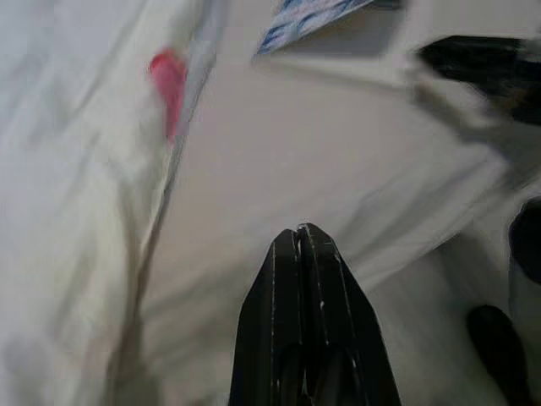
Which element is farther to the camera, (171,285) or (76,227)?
(171,285)

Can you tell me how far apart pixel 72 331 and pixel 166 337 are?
61mm

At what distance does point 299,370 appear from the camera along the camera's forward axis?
0.068 meters

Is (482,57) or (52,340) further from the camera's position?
(482,57)

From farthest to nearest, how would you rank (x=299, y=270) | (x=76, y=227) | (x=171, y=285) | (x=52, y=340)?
(x=171, y=285), (x=76, y=227), (x=52, y=340), (x=299, y=270)

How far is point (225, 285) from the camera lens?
227 millimetres

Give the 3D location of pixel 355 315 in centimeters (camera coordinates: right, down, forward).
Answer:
(1.6, 2.2, 7.0)

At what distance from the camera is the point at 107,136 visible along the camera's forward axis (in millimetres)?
216

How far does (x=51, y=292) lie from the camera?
0.172 m

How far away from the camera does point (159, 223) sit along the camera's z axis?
23.5cm

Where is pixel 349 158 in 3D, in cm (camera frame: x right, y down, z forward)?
(5.5, -3.6, 26.3)

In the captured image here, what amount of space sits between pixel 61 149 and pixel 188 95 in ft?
0.357

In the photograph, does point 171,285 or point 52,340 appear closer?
point 52,340

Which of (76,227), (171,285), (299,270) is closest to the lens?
(299,270)

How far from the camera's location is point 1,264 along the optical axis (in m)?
0.171

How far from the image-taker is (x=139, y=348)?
0.211 meters

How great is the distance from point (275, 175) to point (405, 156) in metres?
0.101

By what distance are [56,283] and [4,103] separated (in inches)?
4.81

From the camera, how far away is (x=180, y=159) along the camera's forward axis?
0.856ft

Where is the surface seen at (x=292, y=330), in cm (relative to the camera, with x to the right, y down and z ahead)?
(0.3, 2.4, 6.8)

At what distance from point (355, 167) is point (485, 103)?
5.05 inches

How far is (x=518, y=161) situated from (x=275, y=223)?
0.680 feet

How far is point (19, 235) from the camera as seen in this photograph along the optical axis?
0.179m
